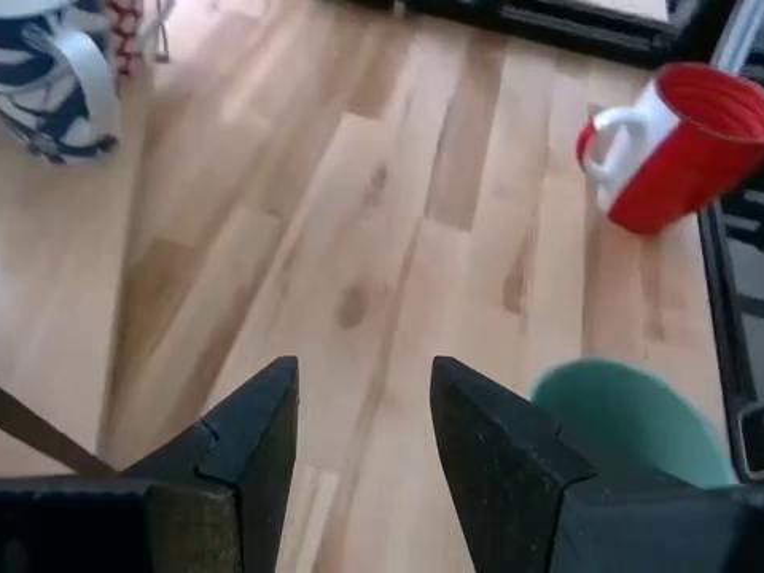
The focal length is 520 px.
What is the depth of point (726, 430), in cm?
32.5
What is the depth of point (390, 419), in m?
0.312
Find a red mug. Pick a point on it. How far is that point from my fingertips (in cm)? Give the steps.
Where the fingertips would meet: pixel (373, 381), depth ~ 11.0 cm
Red mug: pixel (680, 136), depth ~ 34.1 cm
Forward = object depth - fingertip depth = 34.1 - 11.0 = 23.1 cm
Right of the fingertips ~ 22.7 cm
Down from the fingertips ~ -12.3 cm
Distance = sqrt(forward**2 + right**2 + down**2) = sqrt(23.1**2 + 22.7**2 + (-12.3)**2) = 34.6 cm
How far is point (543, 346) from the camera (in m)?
0.351
